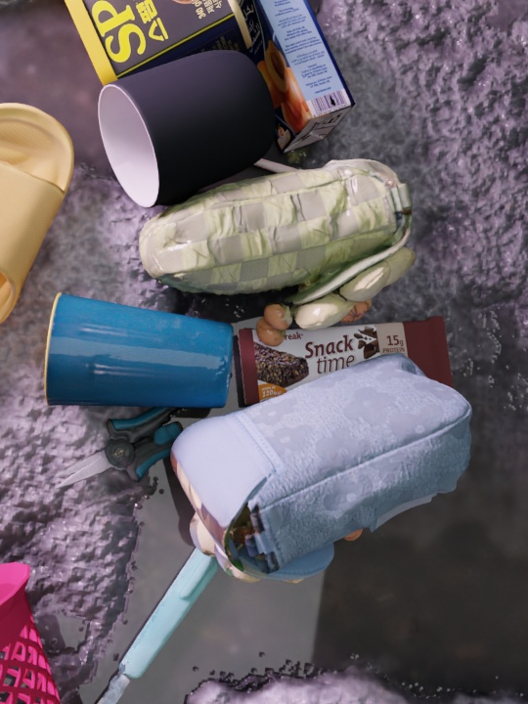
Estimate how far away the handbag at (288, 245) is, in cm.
62.3
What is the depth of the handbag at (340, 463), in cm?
60.1
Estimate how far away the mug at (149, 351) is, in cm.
61.5
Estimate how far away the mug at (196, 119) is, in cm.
62.1
